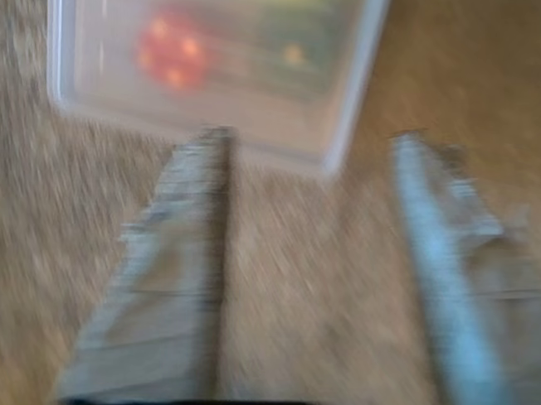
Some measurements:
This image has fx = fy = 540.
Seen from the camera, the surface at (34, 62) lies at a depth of 15.9 inches.
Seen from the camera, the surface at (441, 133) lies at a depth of 14.0 inches.
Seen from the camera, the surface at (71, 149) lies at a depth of 16.8 inches.
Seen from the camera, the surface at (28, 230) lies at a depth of 18.5 inches.
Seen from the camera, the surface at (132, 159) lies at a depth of 16.4 inches.
